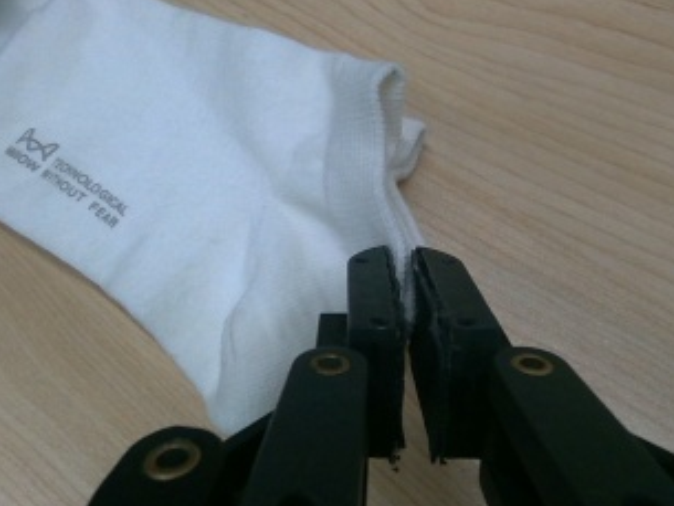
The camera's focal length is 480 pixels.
I'd like the distance from the camera to the spot at pixel <465, 226>.
A: 6.3 centimeters
B: 54.0 centimeters
C: 12.8 centimeters
D: 26.3 centimeters
=> C
Need the farther of the spot at pixel <595, 34> and the spot at pixel <363, 270> from the camera.
A: the spot at pixel <363, 270>
B: the spot at pixel <595, 34>
=> B
is the spot at pixel <447, 281> nearer to camera compared to the spot at pixel <188, 118>
A: No
B: Yes
=> B
Please report the distance between the lens and the spot at pixel <440, 341>.
A: 7.4 centimeters
B: 15.8 centimeters
=> A
